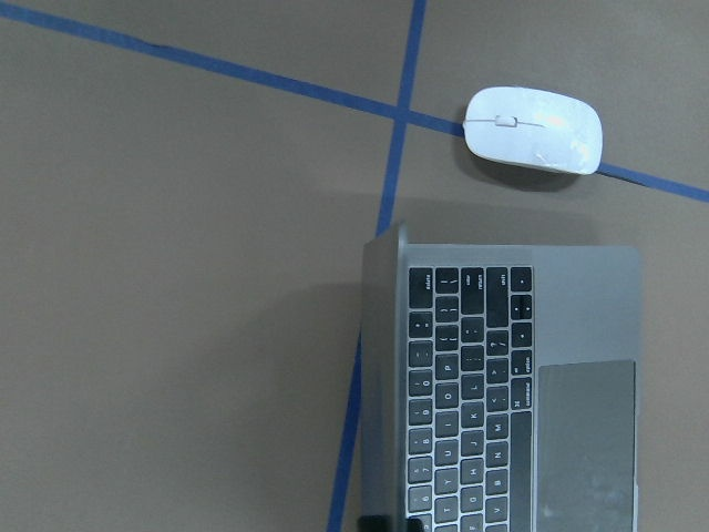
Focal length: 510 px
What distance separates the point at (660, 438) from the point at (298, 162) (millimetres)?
349 millimetres.
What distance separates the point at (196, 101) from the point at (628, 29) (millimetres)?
353 millimetres.
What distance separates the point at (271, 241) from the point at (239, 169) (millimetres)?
54 millimetres.
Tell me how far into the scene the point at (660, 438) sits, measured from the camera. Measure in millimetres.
400 millimetres.
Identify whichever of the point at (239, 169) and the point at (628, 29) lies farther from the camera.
The point at (628, 29).
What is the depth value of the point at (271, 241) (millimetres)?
355 millimetres.
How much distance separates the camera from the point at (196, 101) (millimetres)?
352 millimetres.
